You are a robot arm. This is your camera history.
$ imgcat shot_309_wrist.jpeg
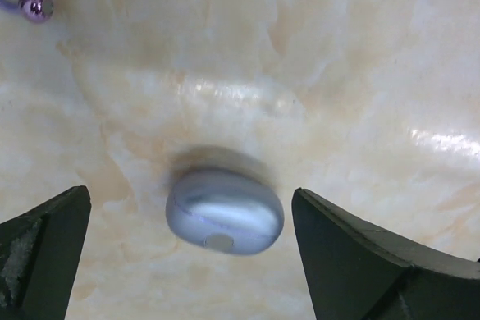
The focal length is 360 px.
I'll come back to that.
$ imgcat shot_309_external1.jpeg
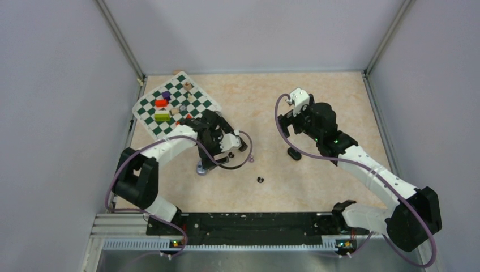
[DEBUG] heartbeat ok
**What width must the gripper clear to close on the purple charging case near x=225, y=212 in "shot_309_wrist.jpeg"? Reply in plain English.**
The real width of the purple charging case near x=225, y=212 in "shot_309_wrist.jpeg" is roughly 0.042 m.

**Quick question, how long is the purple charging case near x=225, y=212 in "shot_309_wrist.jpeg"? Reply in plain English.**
The estimate for the length of the purple charging case near x=225, y=212 in "shot_309_wrist.jpeg" is 0.062 m.

